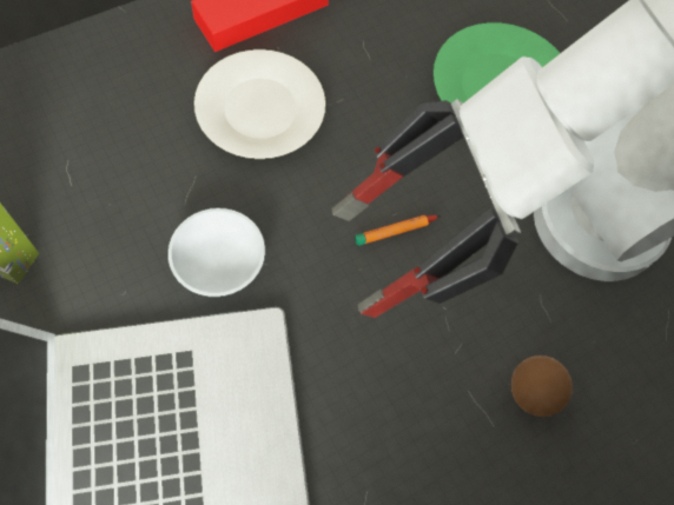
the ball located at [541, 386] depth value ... 68.0 cm
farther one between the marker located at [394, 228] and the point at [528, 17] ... The point at [528, 17]
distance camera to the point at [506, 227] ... 44.3 cm
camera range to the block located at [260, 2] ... 85.9 cm
